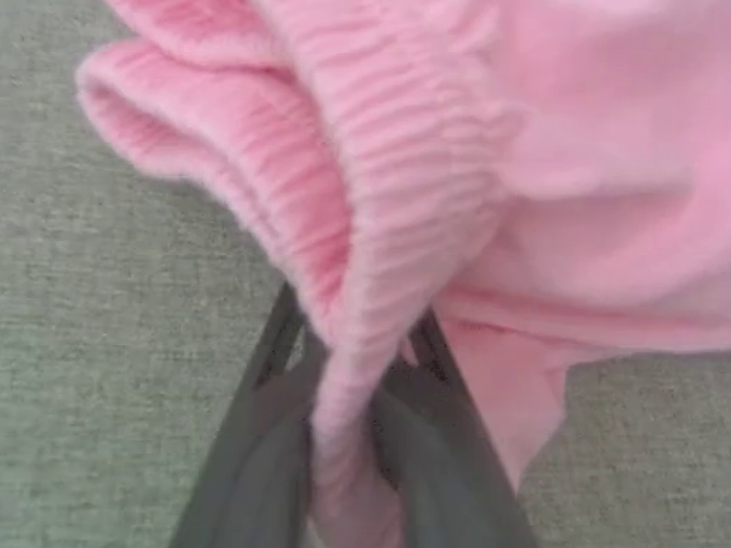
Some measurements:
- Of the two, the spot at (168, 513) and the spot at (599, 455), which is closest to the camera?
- The spot at (168, 513)
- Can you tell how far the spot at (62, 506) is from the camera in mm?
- About 113 mm
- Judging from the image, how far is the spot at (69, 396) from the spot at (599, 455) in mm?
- About 103 mm
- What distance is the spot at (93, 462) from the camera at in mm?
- About 117 mm
